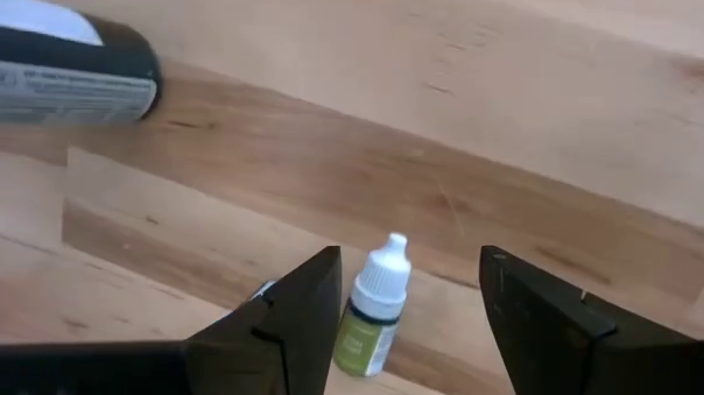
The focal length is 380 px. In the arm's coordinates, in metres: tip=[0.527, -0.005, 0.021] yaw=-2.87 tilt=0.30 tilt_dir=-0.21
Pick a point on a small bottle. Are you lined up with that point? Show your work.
Small bottle: at (368, 324)
Where the gripper would land: (426, 237)
Gap right in the picture ≈ -0.015 m
Gap up in the picture ≈ -0.024 m
Picture right, in the arm's axes = (cos(yaw), sin(yaw)) = (cos(-2.87), sin(-2.87)) = (-0.963, -0.268)
Picture up, in the arm's axes = (-sin(yaw), cos(yaw)) = (0.268, -0.963)
Move = gap right · picture right + gap up · picture up = -0.015 · (-0.963, -0.268) + (-0.024) · (0.268, -0.963) = (0.008, 0.027) m
New position = tip + move = (0.527, -0.005) + (0.008, 0.027) = (0.535, 0.022) m
Distance to move = √(0.008² + 0.027²) = 0.028 m
Lined up (within 0.02 m)? 0.028 ≥ 0.02, so no
